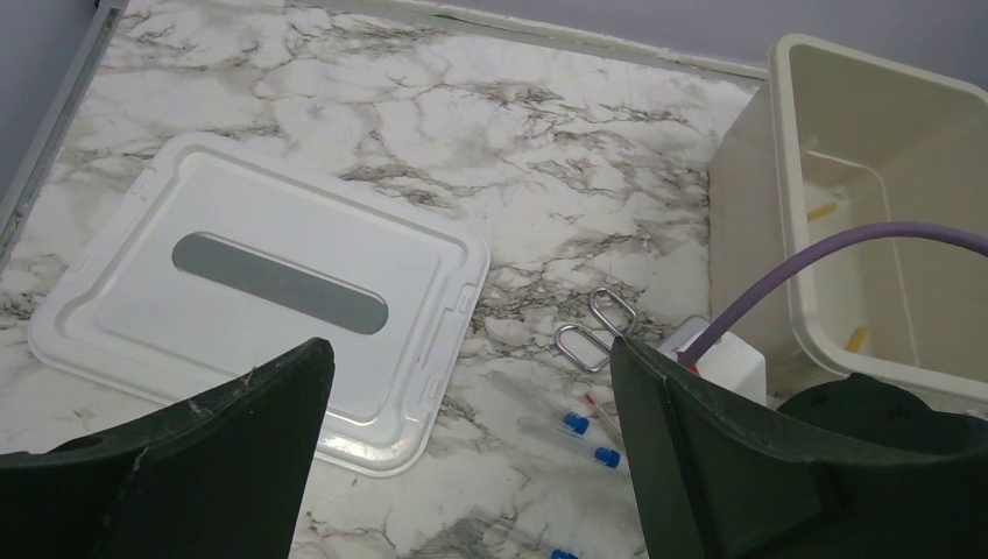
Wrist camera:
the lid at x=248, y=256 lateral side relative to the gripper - left
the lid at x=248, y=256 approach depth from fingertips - 7 in
